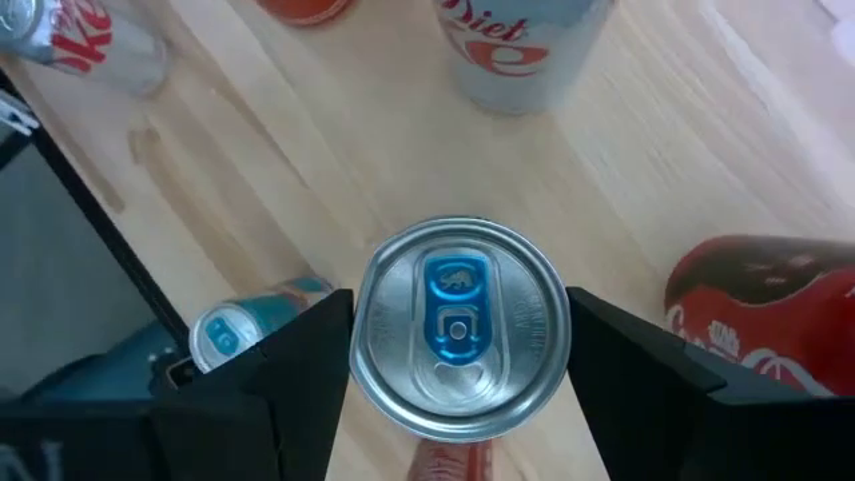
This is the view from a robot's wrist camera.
(1) what depth is the red can at pixel column 762, row 314 at
(in mm) No need to be exact.
Solution: 136
(2) what depth is the silver can at pixel column 457, row 350 at
(in mm) No need to be exact.
Solution: 101
(3) Please tell me how far I should go up or down in the tool frame to center on the red can at pixel column 762, row 314. (in mm) No need to be exact. Positive means up.
Solution: -15
(4) distance left right from fingers to the silver can at pixel column 457, row 350? (in mm) No need to be exact. Use signs: + is right.
Solution: -4
(5) What direction, left or right, puts the gripper in line with the red can at pixel column 762, row 314?
Solution: right
